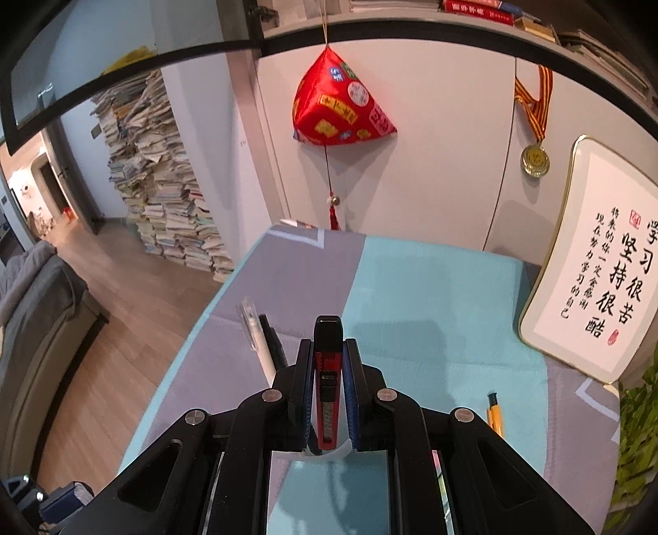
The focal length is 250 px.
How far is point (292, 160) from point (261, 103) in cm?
16.3

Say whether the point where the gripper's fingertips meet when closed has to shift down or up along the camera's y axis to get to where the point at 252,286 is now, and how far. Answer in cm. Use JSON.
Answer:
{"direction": "up", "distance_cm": 2.9}

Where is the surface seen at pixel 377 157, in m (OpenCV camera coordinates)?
(0.106, -0.259, 0.479)

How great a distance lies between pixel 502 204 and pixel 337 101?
39.5cm

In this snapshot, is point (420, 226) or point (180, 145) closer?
point (420, 226)

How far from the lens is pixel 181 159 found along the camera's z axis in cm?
67.8

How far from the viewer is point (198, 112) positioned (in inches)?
17.59

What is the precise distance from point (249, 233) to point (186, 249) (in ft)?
2.054

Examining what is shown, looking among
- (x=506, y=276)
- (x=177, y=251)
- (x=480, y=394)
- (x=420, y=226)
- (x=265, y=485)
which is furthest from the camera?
(x=177, y=251)

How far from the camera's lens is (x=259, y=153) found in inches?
20.94

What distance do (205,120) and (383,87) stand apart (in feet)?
1.331

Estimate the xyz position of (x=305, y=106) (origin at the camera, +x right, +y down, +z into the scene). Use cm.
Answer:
(-3.1, -25.6, 30.7)

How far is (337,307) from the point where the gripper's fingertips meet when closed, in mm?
168

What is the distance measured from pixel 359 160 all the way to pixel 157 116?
0.687 m

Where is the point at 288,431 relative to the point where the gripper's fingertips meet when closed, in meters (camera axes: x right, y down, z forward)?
(-0.013, 0.010, -0.061)

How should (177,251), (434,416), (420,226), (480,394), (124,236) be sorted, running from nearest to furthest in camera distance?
1. (434,416)
2. (480,394)
3. (420,226)
4. (177,251)
5. (124,236)

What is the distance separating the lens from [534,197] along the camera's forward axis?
1.248 feet

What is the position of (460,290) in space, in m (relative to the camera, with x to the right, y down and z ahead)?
(0.167, 0.012, 0.287)

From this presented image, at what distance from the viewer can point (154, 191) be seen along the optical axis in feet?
2.992

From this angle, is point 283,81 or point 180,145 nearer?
point 283,81

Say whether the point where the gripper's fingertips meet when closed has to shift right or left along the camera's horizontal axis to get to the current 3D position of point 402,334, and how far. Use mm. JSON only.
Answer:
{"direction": "right", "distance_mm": 80}

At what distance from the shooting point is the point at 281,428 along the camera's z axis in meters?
0.069

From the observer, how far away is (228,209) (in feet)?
2.194

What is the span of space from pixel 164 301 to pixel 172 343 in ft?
0.939

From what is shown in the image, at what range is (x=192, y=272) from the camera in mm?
1191

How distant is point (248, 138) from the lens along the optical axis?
1.585 feet

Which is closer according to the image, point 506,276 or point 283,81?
point 506,276
